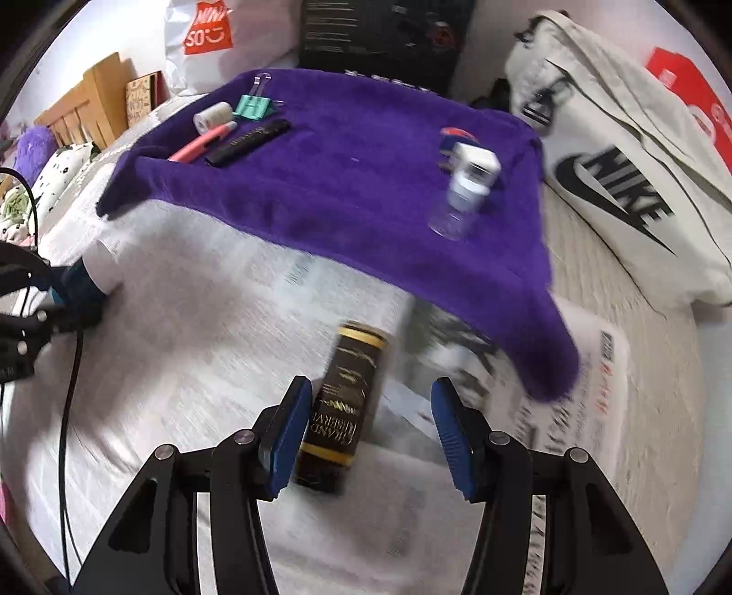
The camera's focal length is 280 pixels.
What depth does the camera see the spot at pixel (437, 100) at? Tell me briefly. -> 21.5 cm, roughly.
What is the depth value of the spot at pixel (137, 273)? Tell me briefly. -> Somewhere near 13.8 cm.
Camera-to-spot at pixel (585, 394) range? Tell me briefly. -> Depth: 13.3 cm.
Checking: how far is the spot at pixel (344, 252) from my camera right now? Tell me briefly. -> The camera is 14.5 cm from the spot at pixel (344, 252).
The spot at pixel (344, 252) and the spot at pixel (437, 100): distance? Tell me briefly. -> About 20.8 cm.
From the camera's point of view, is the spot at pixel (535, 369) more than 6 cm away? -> yes
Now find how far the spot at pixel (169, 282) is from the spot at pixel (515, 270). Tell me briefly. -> Around 19.5 cm.
